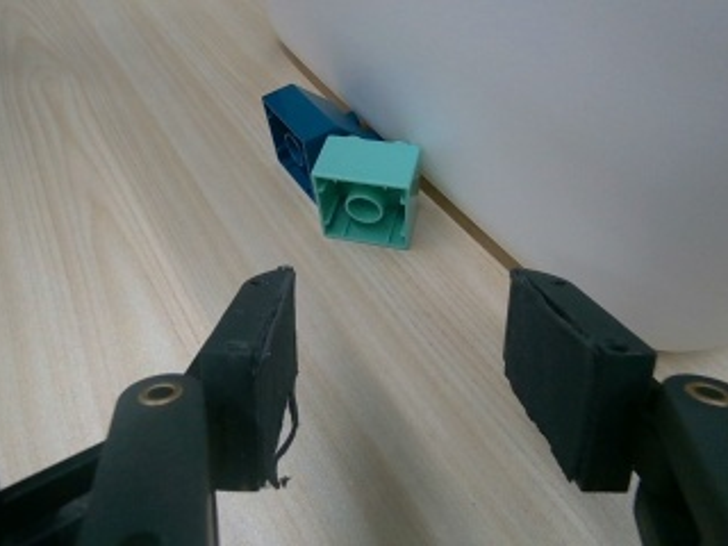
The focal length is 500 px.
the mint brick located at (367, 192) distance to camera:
16 cm
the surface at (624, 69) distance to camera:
9 cm
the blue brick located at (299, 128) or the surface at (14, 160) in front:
the blue brick located at (299, 128)
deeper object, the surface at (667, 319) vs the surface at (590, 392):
the surface at (667, 319)
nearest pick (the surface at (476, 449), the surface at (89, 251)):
the surface at (476, 449)
